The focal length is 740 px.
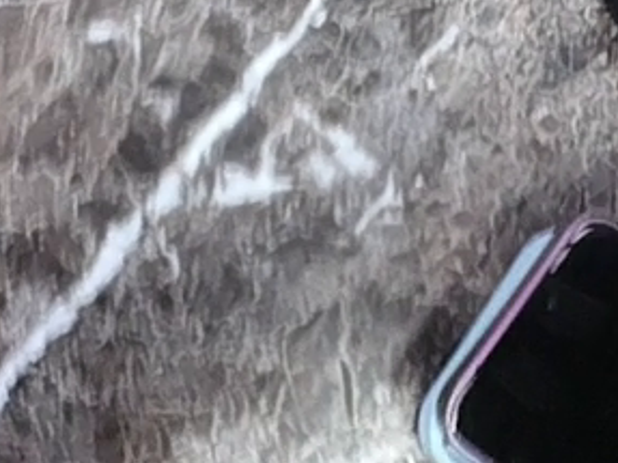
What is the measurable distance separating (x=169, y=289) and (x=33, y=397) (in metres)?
0.045

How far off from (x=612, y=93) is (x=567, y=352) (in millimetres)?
85

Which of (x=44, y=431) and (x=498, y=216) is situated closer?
(x=44, y=431)

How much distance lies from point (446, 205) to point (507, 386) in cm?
5.2

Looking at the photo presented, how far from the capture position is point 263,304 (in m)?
0.188

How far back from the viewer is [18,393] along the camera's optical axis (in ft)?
0.573

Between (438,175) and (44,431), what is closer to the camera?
(44,431)

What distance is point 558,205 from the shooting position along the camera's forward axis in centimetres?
20.6

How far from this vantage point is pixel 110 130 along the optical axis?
0.184m

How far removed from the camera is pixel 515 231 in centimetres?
20.2

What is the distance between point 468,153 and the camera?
201 millimetres

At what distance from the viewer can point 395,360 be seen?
0.193 m

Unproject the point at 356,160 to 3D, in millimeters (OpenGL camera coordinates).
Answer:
(13, 19, -195)

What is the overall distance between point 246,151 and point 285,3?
0.043m

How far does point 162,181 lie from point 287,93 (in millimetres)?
40

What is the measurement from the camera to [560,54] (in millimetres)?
210

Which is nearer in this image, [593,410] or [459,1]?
[593,410]

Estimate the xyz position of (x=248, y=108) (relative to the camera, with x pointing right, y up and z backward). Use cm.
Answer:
(-1.6, 3.2, -19.1)

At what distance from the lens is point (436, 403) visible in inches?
6.93

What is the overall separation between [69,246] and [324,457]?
0.275ft

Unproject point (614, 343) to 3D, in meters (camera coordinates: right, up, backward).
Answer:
(0.081, -0.032, -0.185)
